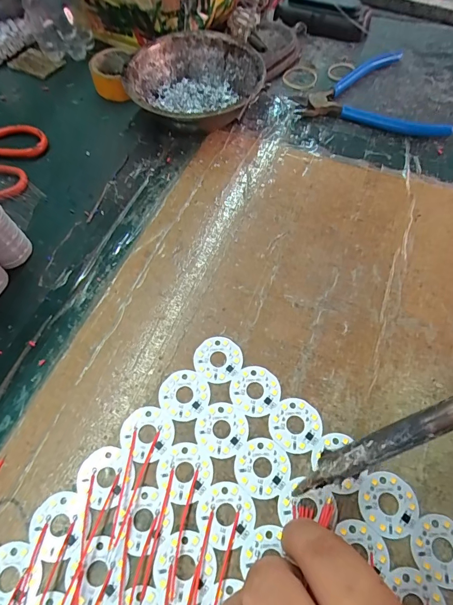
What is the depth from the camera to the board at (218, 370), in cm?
23.9
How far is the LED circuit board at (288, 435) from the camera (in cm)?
21.9
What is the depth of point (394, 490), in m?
0.196
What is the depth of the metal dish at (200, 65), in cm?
35.1
